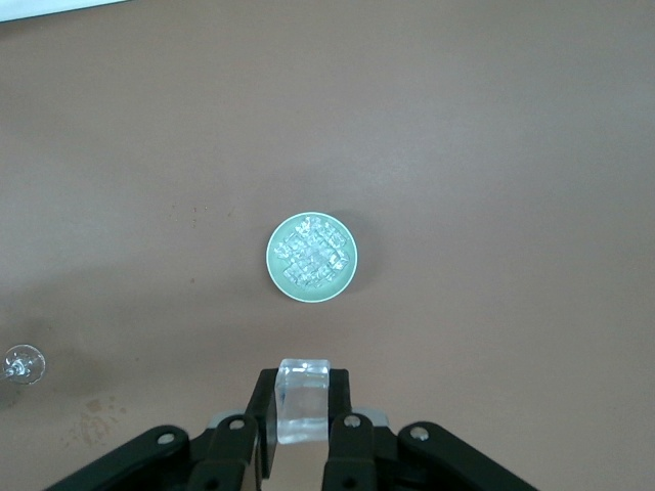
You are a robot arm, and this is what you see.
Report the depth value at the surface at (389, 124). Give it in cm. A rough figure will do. 61 cm
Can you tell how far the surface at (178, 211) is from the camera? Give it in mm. 632 mm
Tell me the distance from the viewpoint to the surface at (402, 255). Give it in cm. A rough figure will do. 63 cm
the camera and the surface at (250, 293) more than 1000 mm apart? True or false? false
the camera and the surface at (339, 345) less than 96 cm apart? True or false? true
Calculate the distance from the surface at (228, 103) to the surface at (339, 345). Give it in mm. 422 mm
